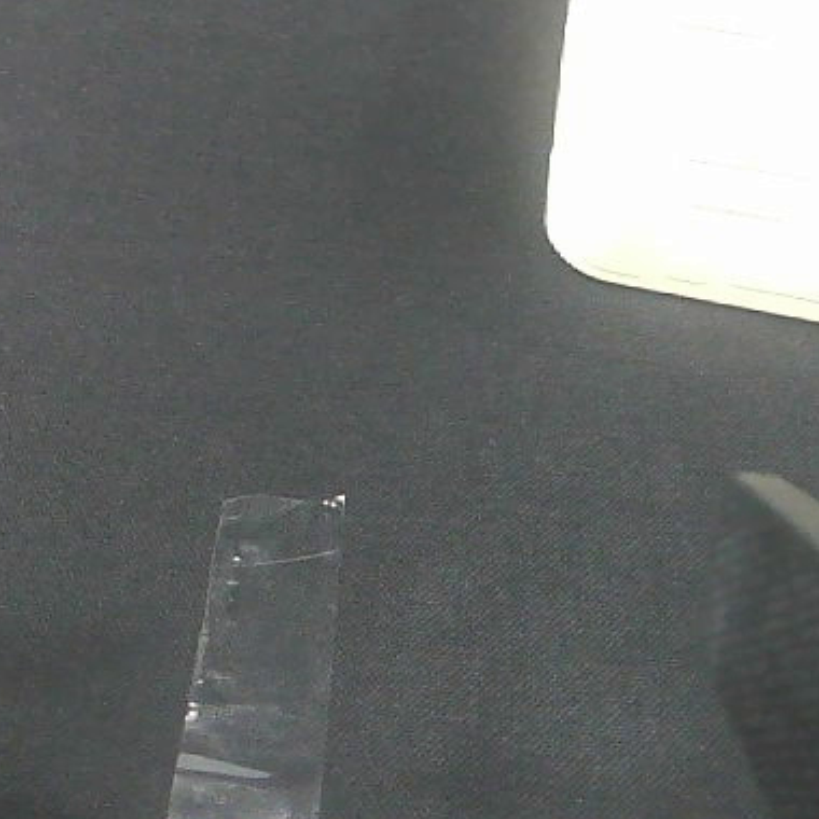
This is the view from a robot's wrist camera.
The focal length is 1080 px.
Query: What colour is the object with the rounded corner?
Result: The object with the rounded corner is white.
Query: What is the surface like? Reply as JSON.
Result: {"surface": "fabric-like", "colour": "dark grey"}
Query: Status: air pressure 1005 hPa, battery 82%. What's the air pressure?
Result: The air pressure is 1005 hPa.
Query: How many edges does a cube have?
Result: A cube has 12 edges.
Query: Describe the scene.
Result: A strip of clear, shiny plastic lies on a dark woven surface. A bright white object with a rounded corner is partly in view at the top right. A blurry dark shape with a pale edge sticks in from the right side.
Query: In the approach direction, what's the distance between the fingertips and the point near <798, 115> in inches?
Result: The point near <798, 115> is 9.5 inches ahead.
